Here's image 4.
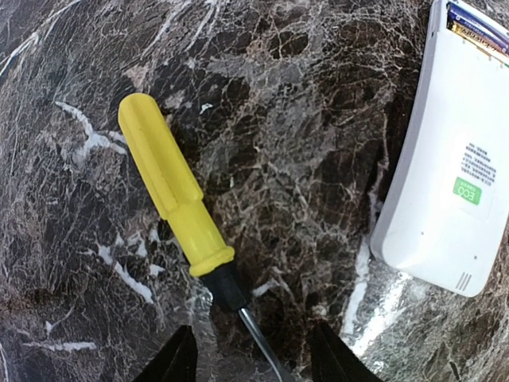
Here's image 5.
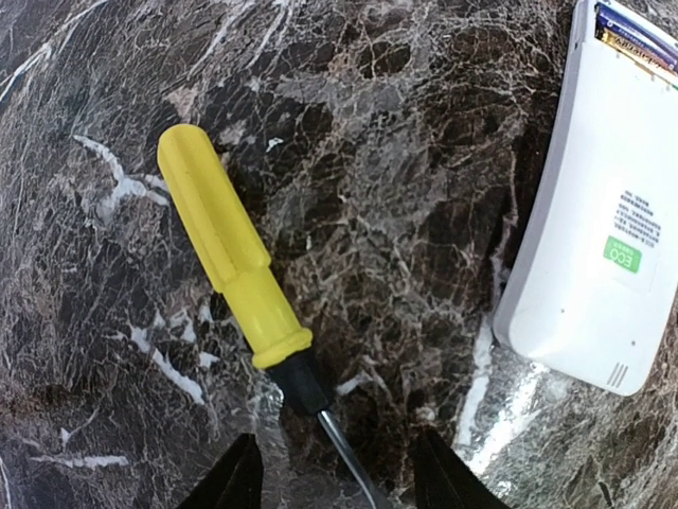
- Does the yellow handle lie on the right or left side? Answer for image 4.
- Left
